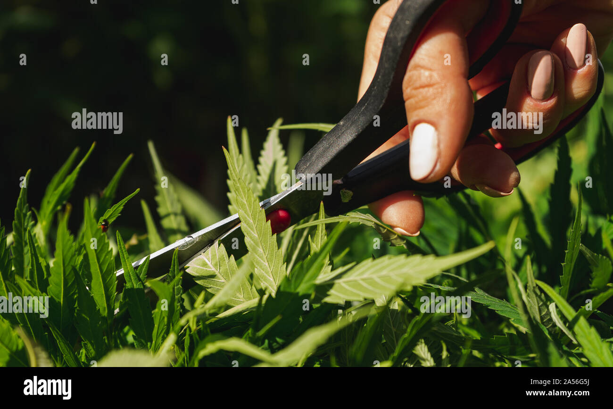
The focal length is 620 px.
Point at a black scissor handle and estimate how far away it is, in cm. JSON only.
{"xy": [397, 158], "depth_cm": 19.9}
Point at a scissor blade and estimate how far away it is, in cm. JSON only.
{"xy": [229, 231], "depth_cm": 18.6}
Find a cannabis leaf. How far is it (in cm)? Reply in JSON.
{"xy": [257, 233], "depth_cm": 16.3}
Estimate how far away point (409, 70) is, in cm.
16.8
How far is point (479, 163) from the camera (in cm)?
20.4
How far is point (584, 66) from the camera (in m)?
0.19
